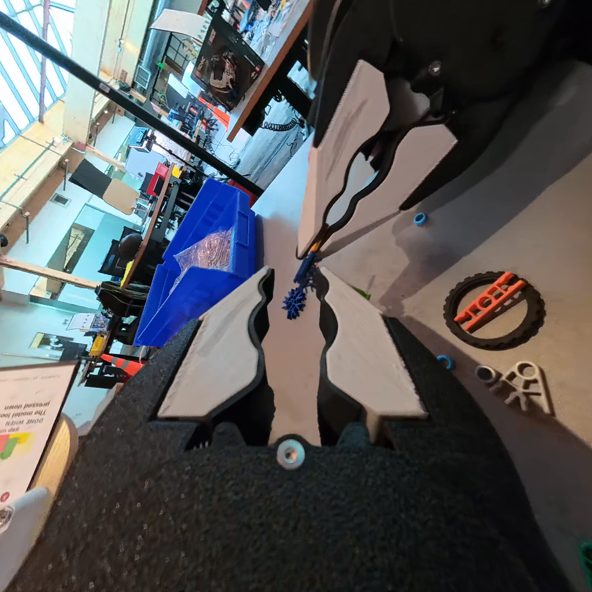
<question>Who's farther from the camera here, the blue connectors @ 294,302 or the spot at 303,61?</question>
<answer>spot at 303,61</answer>
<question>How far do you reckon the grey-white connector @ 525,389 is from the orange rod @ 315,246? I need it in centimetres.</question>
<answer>13.2</answer>
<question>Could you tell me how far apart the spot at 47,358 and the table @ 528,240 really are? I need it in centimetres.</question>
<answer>713.9</answer>
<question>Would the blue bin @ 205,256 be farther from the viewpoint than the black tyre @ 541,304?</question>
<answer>Yes</answer>
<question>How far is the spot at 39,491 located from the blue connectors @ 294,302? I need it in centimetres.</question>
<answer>26.2</answer>
